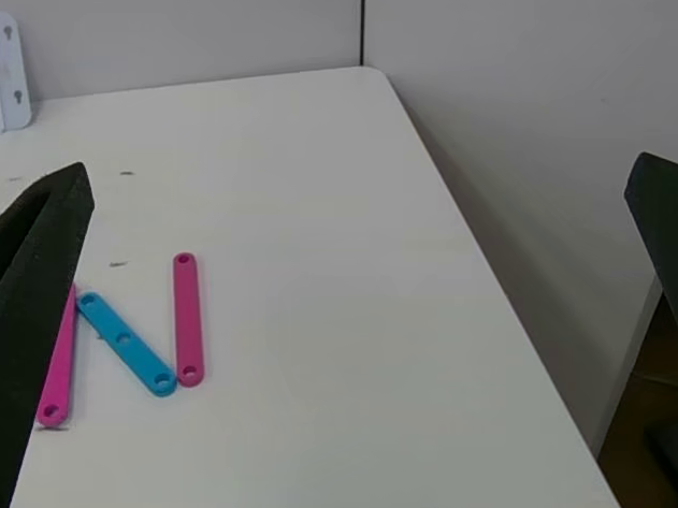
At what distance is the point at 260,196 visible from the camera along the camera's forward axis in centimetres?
62.7

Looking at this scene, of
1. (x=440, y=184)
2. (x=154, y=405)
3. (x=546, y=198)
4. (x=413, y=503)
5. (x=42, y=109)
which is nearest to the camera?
(x=413, y=503)

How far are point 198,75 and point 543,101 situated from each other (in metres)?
0.38

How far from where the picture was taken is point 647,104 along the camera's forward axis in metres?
0.56

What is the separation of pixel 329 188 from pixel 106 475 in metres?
0.32

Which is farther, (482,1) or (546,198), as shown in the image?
(546,198)

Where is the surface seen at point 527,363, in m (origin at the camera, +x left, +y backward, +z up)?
(-0.127, -0.489, -0.074)

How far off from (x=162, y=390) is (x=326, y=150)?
30.9 cm

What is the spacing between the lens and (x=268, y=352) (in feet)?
1.61

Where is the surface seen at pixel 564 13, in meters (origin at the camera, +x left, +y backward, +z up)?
(-0.187, -0.579, 0.201)

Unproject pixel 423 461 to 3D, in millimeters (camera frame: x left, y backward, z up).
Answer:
(-50, -432, -124)

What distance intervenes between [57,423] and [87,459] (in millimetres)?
32

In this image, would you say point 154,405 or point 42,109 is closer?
point 154,405

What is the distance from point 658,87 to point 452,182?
27.4cm

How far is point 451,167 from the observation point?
77.4cm

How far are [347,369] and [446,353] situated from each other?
7.0cm

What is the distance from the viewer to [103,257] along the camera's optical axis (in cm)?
56.5

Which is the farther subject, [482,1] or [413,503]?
[482,1]

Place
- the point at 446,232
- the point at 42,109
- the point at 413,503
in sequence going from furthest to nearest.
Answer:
the point at 42,109 → the point at 446,232 → the point at 413,503

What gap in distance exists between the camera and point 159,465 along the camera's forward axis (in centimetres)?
42.7

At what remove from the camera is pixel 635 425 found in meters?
1.34

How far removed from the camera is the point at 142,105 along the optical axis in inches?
29.26

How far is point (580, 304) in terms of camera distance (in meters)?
0.71
